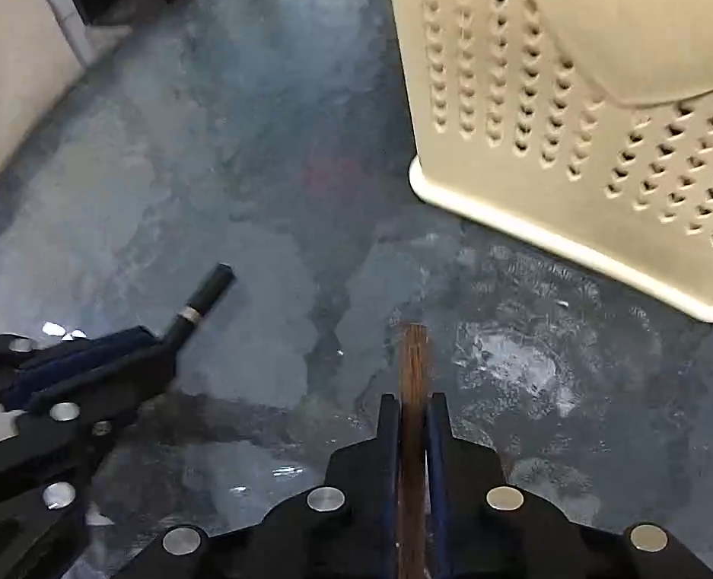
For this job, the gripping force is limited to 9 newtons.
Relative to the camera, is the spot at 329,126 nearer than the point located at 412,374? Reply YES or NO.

NO

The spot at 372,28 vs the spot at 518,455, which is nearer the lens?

The spot at 518,455

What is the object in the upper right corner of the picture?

A cream basket with holes

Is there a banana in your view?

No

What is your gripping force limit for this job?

9 newtons

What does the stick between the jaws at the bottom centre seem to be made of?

Wood

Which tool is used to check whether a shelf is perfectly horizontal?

A spirit level

